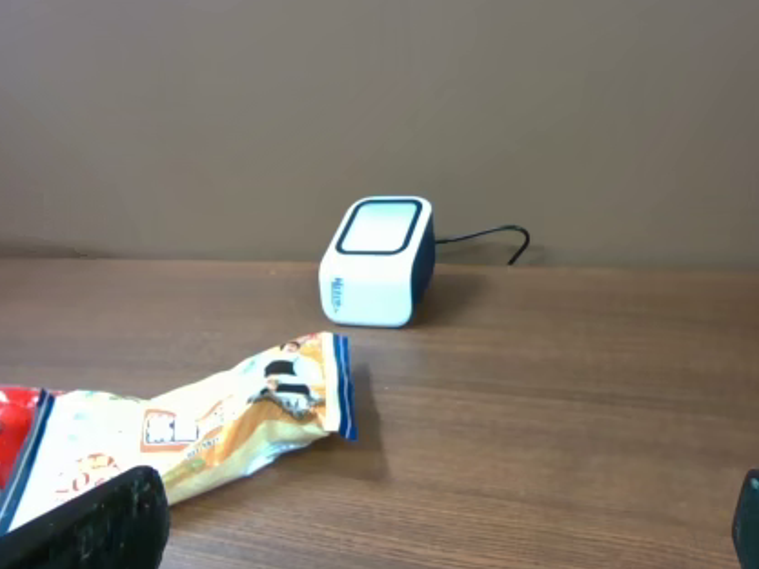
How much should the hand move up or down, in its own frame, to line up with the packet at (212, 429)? It's 16.1 cm down.
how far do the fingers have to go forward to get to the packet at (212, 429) That'd be 21.5 cm.
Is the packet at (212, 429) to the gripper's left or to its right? Left, that's it.
